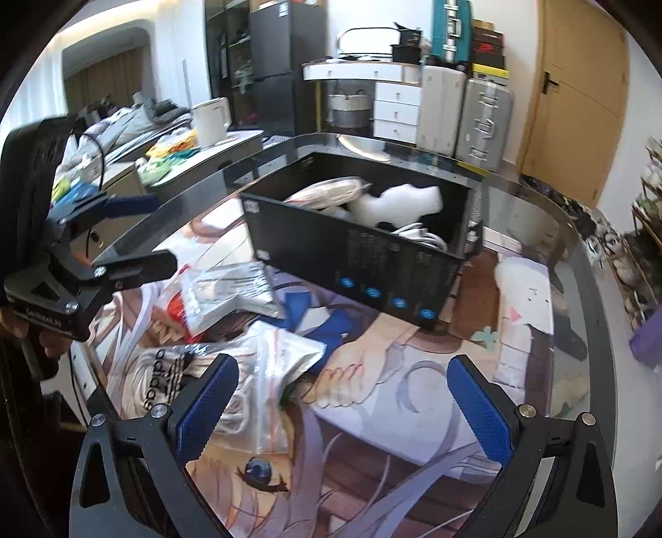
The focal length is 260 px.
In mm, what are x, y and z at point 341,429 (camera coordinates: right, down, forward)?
(-1, 88, 139)

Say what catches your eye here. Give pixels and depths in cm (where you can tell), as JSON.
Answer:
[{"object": "clear zip bag", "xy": [286, 352]}, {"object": "white kettle", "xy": [211, 120], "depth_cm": 83.3}]

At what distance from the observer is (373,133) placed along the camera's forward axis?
69.52 inches

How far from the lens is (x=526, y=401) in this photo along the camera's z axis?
142 mm

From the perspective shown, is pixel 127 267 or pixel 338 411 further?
pixel 338 411

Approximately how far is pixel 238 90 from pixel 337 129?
1297 mm

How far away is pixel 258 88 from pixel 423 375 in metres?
2.69

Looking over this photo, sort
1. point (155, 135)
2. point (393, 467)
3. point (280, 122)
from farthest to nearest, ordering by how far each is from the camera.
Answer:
point (280, 122), point (155, 135), point (393, 467)

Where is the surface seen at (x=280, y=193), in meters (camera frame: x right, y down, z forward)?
(-0.061, -0.091, 0.230)

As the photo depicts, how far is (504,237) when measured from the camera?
0.28 metres

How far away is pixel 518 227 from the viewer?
30.7 centimetres

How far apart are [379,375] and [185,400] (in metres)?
0.13

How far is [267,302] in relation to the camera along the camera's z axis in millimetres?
188

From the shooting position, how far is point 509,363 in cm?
16.5

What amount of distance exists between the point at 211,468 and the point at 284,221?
7.14 inches

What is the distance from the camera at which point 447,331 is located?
7.37 inches

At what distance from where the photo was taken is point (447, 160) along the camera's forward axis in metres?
0.49

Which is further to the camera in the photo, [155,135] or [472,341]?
[155,135]
